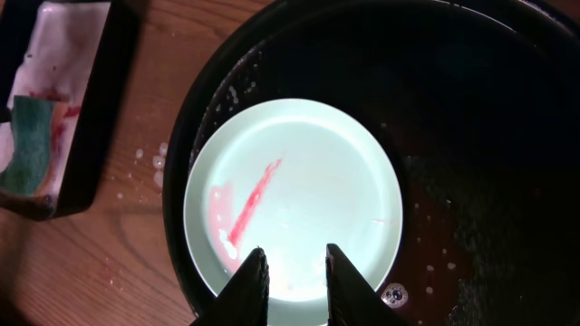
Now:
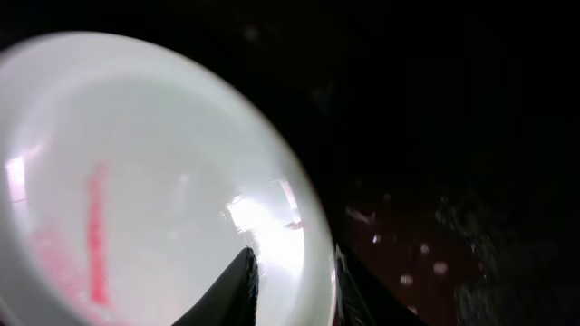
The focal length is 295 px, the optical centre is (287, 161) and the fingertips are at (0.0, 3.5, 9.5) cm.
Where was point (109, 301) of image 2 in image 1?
[237, 242]
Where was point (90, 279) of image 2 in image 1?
[234, 224]
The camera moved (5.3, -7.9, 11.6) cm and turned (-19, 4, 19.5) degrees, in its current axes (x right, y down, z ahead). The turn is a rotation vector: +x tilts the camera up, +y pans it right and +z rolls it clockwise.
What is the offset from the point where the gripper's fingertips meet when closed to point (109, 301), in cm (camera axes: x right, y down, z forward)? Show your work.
Match in image 1: (237, 242)
Lens distortion: small
Corrected for the turn = (237, 242) rotated by (19, -4, -19.5) degrees = (231, 159)
Shift in y = 159 - 301 = -142 px
Pixels from centre = 159 - 161 = -2 px
Depth = (focal length · move down - pixels from centre · move ahead) / shift = (295 · (-7.9) - (-2) · 11.6) / (-142) = (-2330.5 - (-23.2)) / (-142) = -2307.3 / (-142) = 16.2 cm
Right of the camera ≈ -9.9 cm
Down from the camera ≈ 7.8 cm
Offset = (right, down, depth) - fingertips = (-9.9, 7.8, 16.2) - (0.0, 3.5, 9.5) = (-9.9, 4.3, 6.7) cm
Would closing now pinch that exact spot? no
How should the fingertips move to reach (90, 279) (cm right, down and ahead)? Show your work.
Match in image 1: (234, 224)
Lens distortion: small
Corrected for the turn = (234, 224) rotated by (19, -4, -19.5) degrees = (222, 145)
Shift in y = 145 - 279 = -134 px
Pixels from centre = 145 - 161 = -16 px
Depth = (focal length · move down - pixels from centre · move ahead) / shift = (295 · (-7.9) - (-16) · 11.6) / (-134) = (-2330.5 - (-185.6)) / (-134) = -2144.9 / (-134) = 16.0 cm
Right of the camera ≈ -10.8 cm
Down from the camera ≈ 6.5 cm
Offset = (right, down, depth) - fingertips = (-10.8, 6.5, 16.0) - (0.0, 3.5, 9.5) = (-10.8, 3.0, 6.5) cm
Would closing now pinch that exact spot? no
